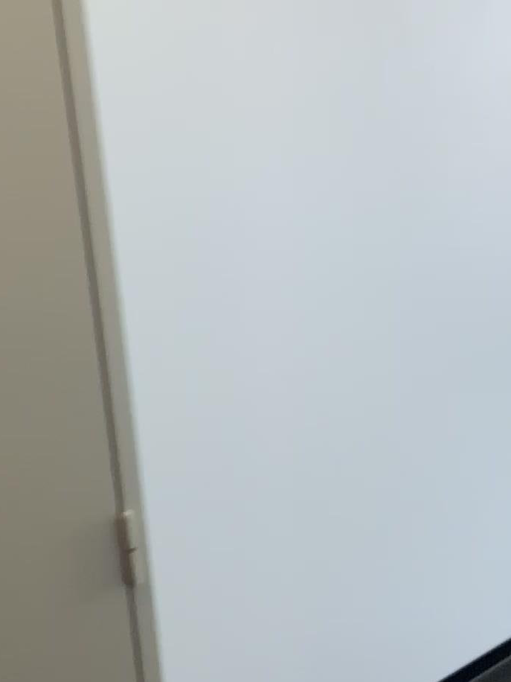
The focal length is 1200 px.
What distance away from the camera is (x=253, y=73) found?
1.96 metres

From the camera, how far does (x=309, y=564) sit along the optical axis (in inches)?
89.6

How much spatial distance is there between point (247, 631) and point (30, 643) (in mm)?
953

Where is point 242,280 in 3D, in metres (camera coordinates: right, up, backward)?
(-0.02, 0.10, -2.04)

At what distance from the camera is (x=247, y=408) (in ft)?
6.88

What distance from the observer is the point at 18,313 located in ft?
4.00

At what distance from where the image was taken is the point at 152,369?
1935 mm

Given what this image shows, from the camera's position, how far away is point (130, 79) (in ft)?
5.89

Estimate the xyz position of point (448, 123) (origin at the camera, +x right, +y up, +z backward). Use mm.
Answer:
(369, 415, -2276)

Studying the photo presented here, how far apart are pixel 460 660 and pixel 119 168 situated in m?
1.42

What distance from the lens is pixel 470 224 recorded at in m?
2.37

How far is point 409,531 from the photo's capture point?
2438 mm

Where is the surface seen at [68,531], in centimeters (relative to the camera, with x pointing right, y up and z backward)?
(-20, -21, -131)

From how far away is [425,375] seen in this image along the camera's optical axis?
238 centimetres
